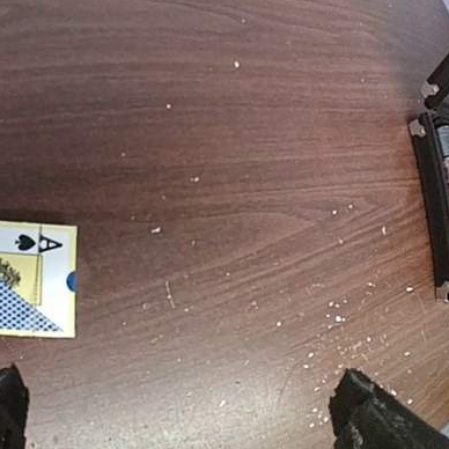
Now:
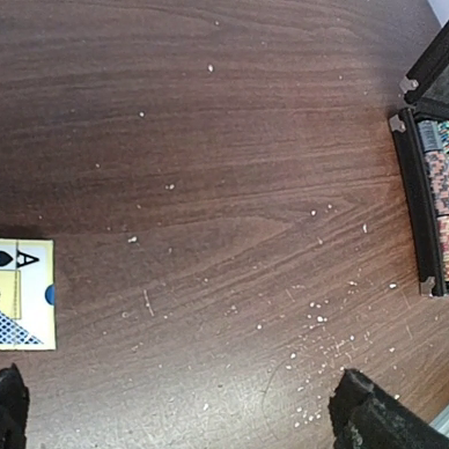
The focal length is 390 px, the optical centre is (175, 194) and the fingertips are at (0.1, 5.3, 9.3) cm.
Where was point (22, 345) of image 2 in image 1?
[41, 332]
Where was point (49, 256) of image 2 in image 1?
[72, 242]
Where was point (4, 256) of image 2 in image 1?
[26, 240]
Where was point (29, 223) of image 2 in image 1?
[53, 209]
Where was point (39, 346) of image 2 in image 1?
[58, 333]
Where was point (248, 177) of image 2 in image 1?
[272, 173]
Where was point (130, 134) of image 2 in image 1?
[156, 125]
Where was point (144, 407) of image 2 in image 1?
[160, 401]
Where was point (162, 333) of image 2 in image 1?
[182, 326]
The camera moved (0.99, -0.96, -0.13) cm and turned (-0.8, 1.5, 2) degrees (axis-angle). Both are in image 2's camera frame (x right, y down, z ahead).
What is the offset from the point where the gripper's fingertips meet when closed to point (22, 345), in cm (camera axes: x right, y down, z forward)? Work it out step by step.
In image 1: (41, 332)
Lens distortion: too large to triangulate
Estimated depth ≈ 20.2 cm
Right of the camera ≈ -8.8 cm
Down from the camera ≈ 8.7 cm
From the fingertips = (right, down, depth) − fingertips = (-8.8, 8.7, 20.2) − (0.1, 5.3, 9.3) = (-8.9, 3.4, 10.9) cm
Would the fingertips close on that exact spot? no
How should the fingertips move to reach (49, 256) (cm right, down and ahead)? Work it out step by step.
In image 1: (72, 242)
Lens distortion: too large to triangulate
Estimated depth ≈ 22.0 cm
Right of the camera ≈ -7.4 cm
Down from the camera ≈ 3.6 cm
From the fingertips = (right, down, depth) − fingertips = (-7.4, 3.6, 22.0) − (0.1, 5.3, 9.3) = (-7.5, -1.7, 12.7) cm
Would the fingertips close on that exact spot? no
